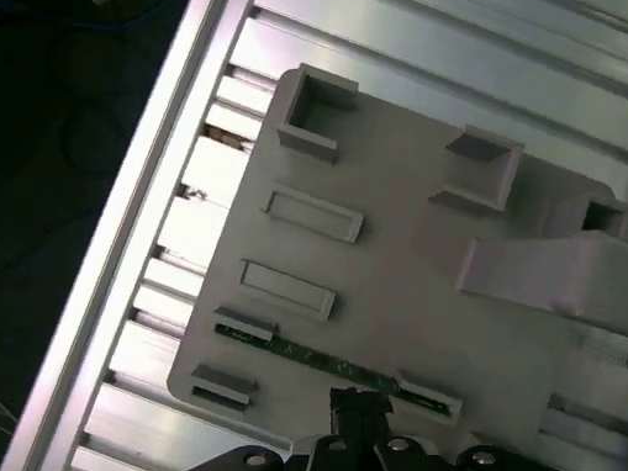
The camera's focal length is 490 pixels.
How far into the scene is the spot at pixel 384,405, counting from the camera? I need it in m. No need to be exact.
0.15
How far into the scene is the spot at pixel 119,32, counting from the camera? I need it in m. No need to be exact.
1.12
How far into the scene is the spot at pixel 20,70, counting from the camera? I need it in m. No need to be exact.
1.12
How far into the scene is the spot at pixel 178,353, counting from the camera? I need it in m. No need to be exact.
0.29
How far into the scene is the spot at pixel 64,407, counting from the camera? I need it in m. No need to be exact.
0.30
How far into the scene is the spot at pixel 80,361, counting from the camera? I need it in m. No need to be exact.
0.30
